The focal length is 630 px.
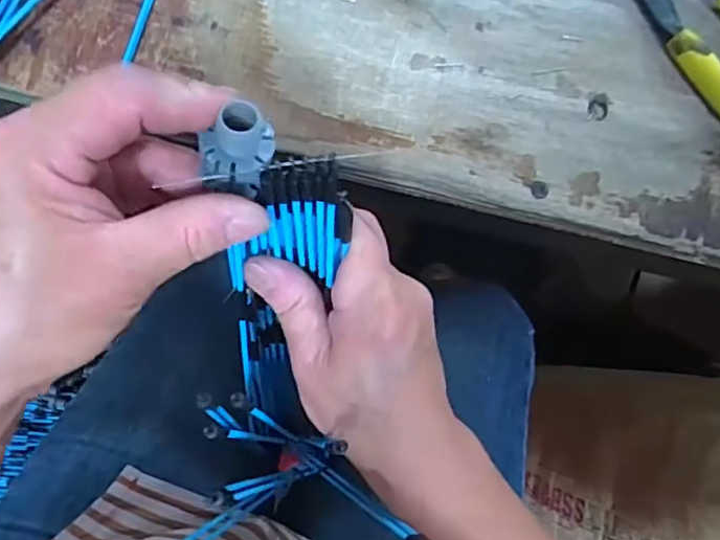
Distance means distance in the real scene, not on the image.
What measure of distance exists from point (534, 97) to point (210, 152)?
18.0 cm

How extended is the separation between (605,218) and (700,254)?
5.0cm

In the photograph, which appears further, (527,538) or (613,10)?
(613,10)

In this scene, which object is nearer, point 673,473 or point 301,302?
point 301,302

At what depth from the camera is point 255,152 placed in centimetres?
20.3

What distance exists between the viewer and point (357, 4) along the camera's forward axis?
0.313 meters

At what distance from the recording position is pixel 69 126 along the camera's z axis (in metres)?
0.172

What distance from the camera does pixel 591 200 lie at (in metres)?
0.309

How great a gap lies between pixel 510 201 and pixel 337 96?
94mm

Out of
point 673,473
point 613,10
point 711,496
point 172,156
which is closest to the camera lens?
point 172,156

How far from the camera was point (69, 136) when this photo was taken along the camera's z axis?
17.3 centimetres

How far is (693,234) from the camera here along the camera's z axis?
31.4 cm

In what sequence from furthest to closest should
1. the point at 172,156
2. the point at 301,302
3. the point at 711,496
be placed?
the point at 711,496, the point at 301,302, the point at 172,156

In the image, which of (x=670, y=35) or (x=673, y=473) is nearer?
(x=670, y=35)

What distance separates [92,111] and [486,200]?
188mm

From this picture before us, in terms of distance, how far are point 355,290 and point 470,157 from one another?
0.352 ft

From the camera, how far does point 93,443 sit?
14.91 inches

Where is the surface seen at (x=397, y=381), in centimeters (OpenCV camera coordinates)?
(1.3, 4.2, 23.6)

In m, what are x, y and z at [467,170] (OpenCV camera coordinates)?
(0.049, -0.046, 0.304)

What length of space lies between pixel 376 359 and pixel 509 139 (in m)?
0.137

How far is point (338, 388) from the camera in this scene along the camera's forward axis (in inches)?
9.39

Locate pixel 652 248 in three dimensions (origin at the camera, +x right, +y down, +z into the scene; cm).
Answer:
(13.9, -0.9, 31.5)

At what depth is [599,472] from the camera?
0.635m
